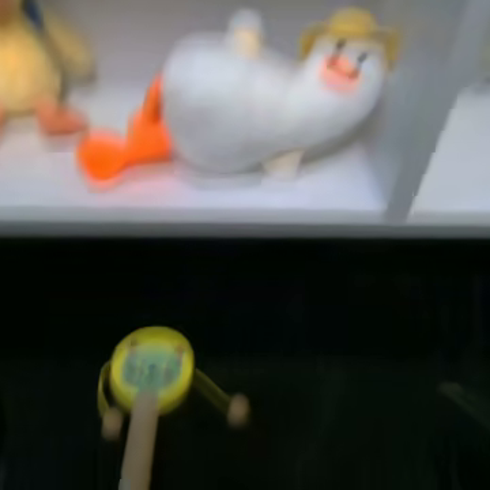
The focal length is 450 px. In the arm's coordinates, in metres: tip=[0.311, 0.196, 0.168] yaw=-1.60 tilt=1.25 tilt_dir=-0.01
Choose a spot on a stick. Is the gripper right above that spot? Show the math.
Stick: pixel (150, 370)
Going straight down, the gripper lands: below the picture
Gap right in the picture: about -0.046 m
Gap up in the picture: about 0.080 m
Picture right, in the arm's axes = (cos(yaw), sin(yaw)) = (cos(-1.60), sin(-1.60)) = (-0.029, -1.000)
Picture up, in the arm's axes = (-sin(yaw), cos(yaw)) = (1.000, -0.029)
Move = gap right * picture right + gap up * picture up = -0.046 * (-0.029, -1.000) + 0.080 * (1.000, -0.029) = (0.081, 0.044) m
Goal = tip + move = (0.311, 0.196) + (0.081, 0.044) = (0.392, 0.240) m
Length of the move = sqrt(0.081^2 + 0.044^2) = 0.092 m
Lined up (within 0.02 m)? 0.092 >= 0.02, so no
